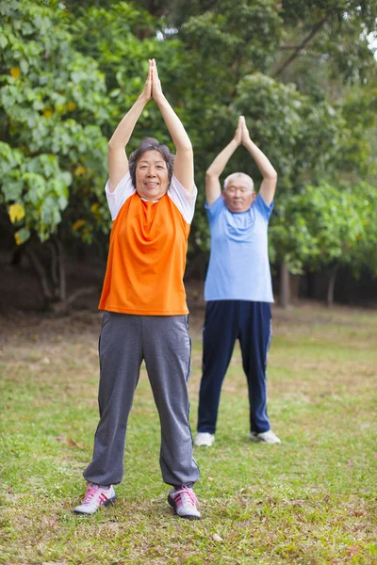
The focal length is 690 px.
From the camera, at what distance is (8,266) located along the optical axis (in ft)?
59.6

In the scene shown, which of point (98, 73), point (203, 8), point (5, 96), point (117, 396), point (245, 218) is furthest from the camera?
point (203, 8)

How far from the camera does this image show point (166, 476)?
3383 millimetres

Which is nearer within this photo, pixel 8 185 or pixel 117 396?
pixel 117 396

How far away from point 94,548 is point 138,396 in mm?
3749

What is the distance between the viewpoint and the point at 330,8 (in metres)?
6.65

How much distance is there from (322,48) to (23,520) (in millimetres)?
6899

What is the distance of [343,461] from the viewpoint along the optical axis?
4.50 meters

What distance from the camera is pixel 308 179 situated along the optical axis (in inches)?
488

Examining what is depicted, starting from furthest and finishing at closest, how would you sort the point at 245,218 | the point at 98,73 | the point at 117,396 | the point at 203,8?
the point at 203,8
the point at 98,73
the point at 245,218
the point at 117,396

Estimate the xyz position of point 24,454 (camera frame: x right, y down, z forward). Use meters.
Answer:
(-1.03, 1.08, 4.33)

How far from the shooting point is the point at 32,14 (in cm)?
602

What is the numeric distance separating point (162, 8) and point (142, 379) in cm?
592

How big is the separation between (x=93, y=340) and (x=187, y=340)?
7.23 meters

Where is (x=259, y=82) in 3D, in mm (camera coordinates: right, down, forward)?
(864, -2432, 8359)

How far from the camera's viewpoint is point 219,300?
476 centimetres

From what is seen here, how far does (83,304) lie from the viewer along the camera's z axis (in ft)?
49.0

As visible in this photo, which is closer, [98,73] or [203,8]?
[98,73]

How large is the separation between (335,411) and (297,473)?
6.67 ft

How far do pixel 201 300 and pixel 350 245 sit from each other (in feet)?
14.3

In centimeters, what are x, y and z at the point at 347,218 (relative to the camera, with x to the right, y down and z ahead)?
(309, -124, 1338)

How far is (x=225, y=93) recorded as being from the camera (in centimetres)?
965

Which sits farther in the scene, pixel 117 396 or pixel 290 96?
pixel 290 96
